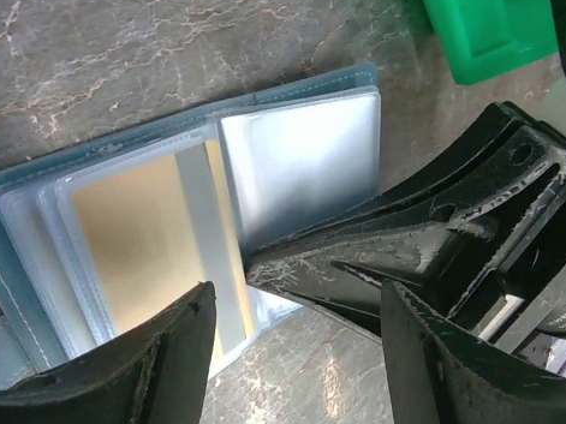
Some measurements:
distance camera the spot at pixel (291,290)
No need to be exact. It's 8 inches away.
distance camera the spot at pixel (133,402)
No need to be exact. It's 3 inches away.
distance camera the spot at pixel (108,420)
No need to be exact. It's 3 inches away.
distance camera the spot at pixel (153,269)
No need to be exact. It's 6 inches away.
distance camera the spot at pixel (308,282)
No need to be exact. It's 7 inches away.
